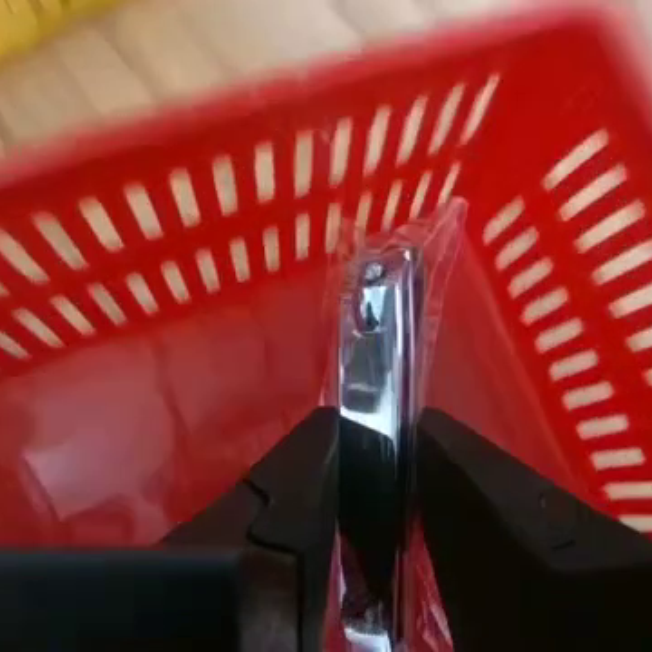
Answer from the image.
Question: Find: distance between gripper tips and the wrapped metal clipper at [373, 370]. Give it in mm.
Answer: That's about 13 millimeters.

